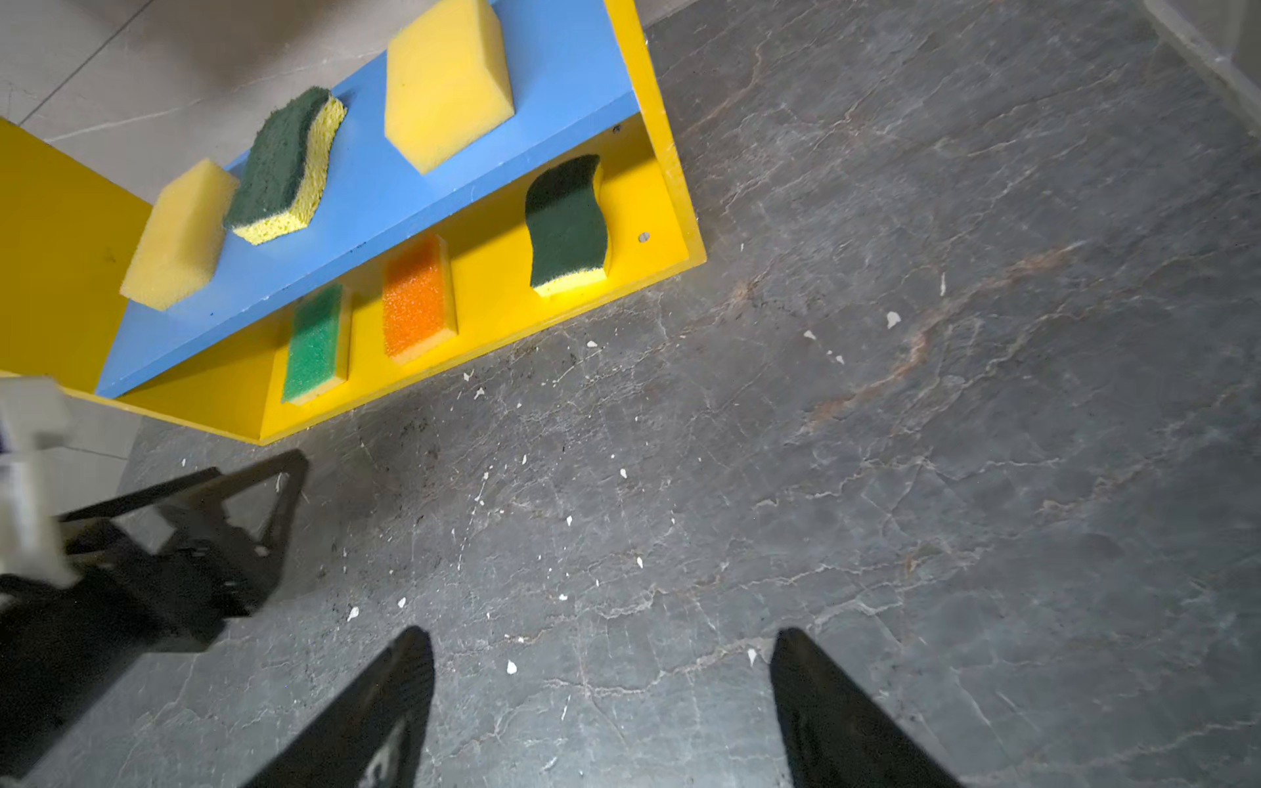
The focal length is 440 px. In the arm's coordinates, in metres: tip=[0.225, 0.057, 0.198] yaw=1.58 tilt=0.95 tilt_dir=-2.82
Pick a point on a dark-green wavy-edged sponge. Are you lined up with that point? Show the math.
Dark-green wavy-edged sponge: pixel (567, 225)
Where the gripper would land, going straight down: (726, 619)
Gap right in the image ≈ -0.091 m
Gap up in the image ≈ 0.277 m
Image right, in the arm's axes = (cos(yaw), sin(yaw)) = (cos(1.58), sin(1.58)) = (-0.009, 1.000)
Image up, in the arm's axes = (-sin(yaw), cos(yaw)) = (-1.000, -0.009)
Move = gap right · image right + gap up · image up = -0.091 · (-0.009, 1.000) + 0.277 · (-1.000, -0.009) = (-0.276, -0.093) m
Goal = tip + move = (0.225, 0.057) + (-0.276, -0.093) = (-0.051, -0.036) m
Length of the move = √((-0.276)² + (-0.093)²) = 0.291 m
Lined up (within 0.02 m)? 0.291 ≥ 0.02, so no
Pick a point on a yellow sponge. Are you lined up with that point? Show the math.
Yellow sponge: pixel (448, 91)
Where the gripper would land, going straight down: (726, 619)
Gap right in the image ≈ -0.096 m
Gap up in the image ≈ 0.250 m
Image right, in the arm's axes = (cos(yaw), sin(yaw)) = (cos(1.58), sin(1.58)) = (-0.009, 1.000)
Image up, in the arm's axes = (-sin(yaw), cos(yaw)) = (-1.000, -0.009)
Move = gap right · image right + gap up · image up = -0.096 · (-0.009, 1.000) + 0.250 · (-1.000, -0.009) = (-0.249, -0.098) m
Goal = tip + move = (0.225, 0.057) + (-0.249, -0.098) = (-0.024, -0.041) m
Length of the move = √((-0.249)² + (-0.098)²) = 0.268 m
Lined up (within 0.02 m)? 0.268 ≥ 0.02, so no
